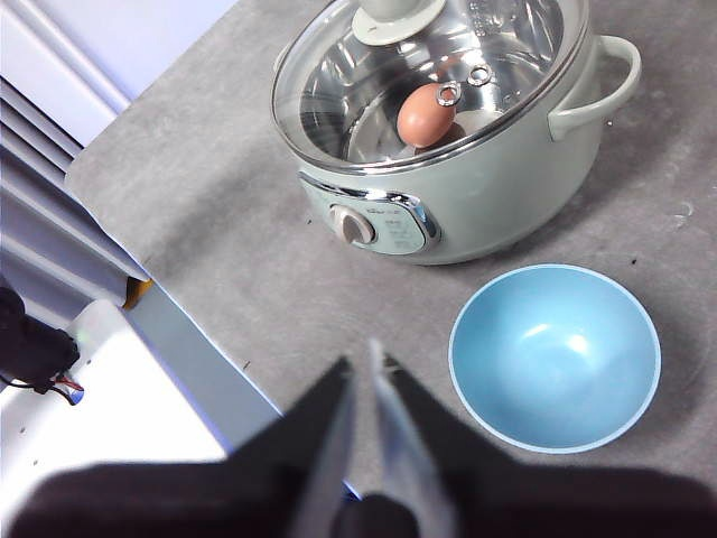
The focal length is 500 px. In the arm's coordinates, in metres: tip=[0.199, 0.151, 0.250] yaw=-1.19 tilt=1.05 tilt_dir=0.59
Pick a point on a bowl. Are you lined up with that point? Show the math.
Bowl: at (555, 356)
Going straight down, the gripper lands at: (492, 527)
Offset right in the image ≈ 0.058 m
Offset up in the image ≈ 0.099 m
Image right, in the arm's axes = (cos(yaw), sin(yaw)) = (cos(-1.19), sin(-1.19)) = (0.372, -0.928)
Image up, in the arm's axes = (-sin(yaw), cos(yaw)) = (0.928, 0.372)
Move = offset right · image right + offset up · image up = 0.058 · (0.372, -0.928) + 0.099 · (0.928, 0.372) = (0.113, -0.017) m
Target = tip + move = (0.199, 0.151) + (0.113, -0.017) = (0.312, 0.134) m
Distance to move = √(0.113² + (-0.017)²) = 0.114 m
Lined up (within 0.02 m)? 0.114 ≥ 0.02, so no
